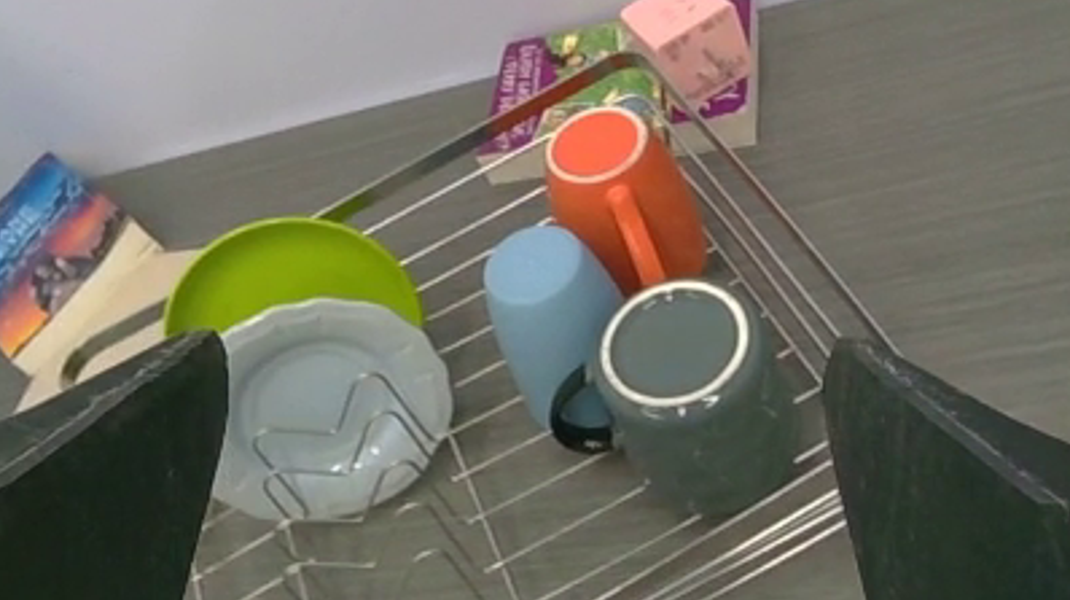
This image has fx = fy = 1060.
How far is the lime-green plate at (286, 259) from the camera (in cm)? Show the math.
Physical size ≈ 12.4 cm
Opposite edges: (182, 277), (402, 269)
Apparent size = √((402 - 182)² + (277 - 269)²) = 220 px
Distance from the camera = focal length · physical size / apparent size = 1060 · 12.4 / 220 = 59.7 cm
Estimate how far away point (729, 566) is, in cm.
53.3
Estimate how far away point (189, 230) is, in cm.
88.2
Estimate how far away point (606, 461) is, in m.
0.598
